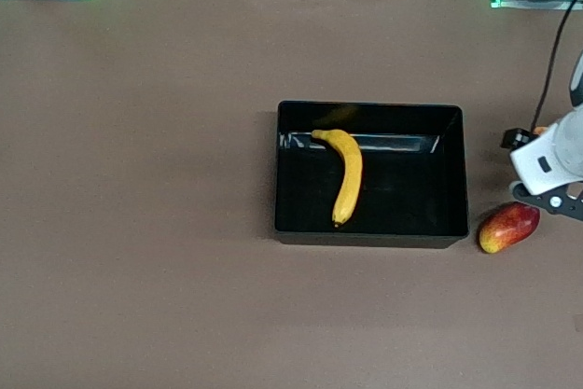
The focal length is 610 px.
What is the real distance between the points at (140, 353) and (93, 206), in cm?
28.3
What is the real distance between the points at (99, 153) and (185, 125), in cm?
16.9
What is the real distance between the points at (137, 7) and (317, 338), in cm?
76.2
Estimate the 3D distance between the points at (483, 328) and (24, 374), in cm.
77.9
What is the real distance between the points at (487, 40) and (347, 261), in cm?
54.2
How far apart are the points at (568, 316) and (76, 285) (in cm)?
85.7
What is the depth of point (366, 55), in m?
1.213
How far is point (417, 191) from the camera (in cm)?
112.0
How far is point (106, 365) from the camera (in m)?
1.021
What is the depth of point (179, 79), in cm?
120.2
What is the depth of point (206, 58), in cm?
121.7
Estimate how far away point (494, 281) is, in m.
1.066
